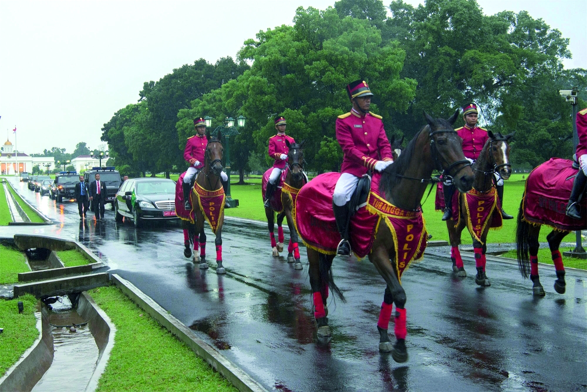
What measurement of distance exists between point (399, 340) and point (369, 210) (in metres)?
1.44

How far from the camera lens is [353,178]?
6.88 meters

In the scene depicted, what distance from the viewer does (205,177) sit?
1216 centimetres

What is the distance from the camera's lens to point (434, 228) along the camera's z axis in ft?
62.2

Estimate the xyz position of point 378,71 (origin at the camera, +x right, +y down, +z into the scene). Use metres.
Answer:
(6.42, -9.42, 43.47)

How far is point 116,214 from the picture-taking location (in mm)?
25156

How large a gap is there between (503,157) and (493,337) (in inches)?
137

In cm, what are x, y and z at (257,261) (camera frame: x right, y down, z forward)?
(-81, 147, 1294)

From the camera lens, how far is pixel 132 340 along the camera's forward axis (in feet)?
22.7

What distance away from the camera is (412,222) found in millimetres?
6301

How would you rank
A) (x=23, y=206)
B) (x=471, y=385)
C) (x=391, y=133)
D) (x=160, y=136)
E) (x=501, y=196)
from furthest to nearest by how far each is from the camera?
(x=160, y=136) > (x=391, y=133) > (x=23, y=206) > (x=501, y=196) > (x=471, y=385)

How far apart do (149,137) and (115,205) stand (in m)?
49.7

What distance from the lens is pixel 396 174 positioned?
20.9 ft

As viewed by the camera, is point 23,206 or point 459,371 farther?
point 23,206

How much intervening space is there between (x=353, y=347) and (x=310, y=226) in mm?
1652

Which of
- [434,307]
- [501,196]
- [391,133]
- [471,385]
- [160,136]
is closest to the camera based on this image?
[471,385]

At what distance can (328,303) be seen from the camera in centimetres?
880

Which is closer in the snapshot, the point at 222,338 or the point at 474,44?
the point at 222,338

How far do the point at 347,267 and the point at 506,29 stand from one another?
48.4 meters

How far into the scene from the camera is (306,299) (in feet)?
29.6

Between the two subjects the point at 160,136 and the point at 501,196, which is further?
the point at 160,136

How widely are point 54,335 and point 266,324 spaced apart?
10.6 feet

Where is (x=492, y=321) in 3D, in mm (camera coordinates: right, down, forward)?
(2575, 1616, 7422)
